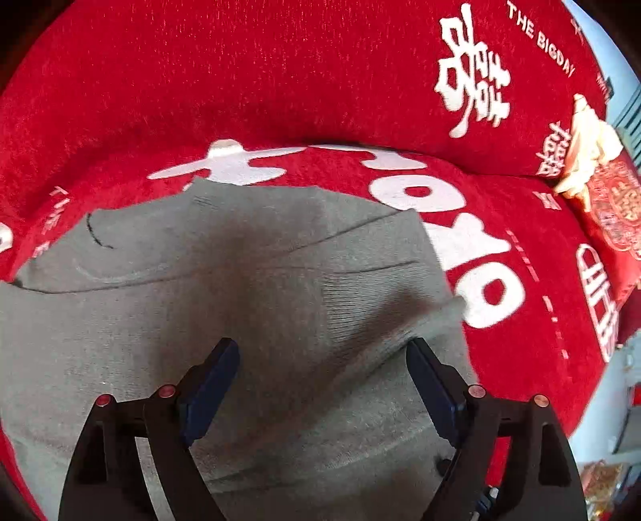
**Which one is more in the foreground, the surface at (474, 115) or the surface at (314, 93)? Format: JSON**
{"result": "surface at (314, 93)"}

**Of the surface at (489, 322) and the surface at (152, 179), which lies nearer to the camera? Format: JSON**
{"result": "surface at (489, 322)"}

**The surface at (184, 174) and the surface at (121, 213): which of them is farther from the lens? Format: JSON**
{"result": "surface at (184, 174)"}

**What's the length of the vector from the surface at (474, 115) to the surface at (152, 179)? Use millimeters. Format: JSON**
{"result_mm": 417}

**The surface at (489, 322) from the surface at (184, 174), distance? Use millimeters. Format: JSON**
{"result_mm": 337}

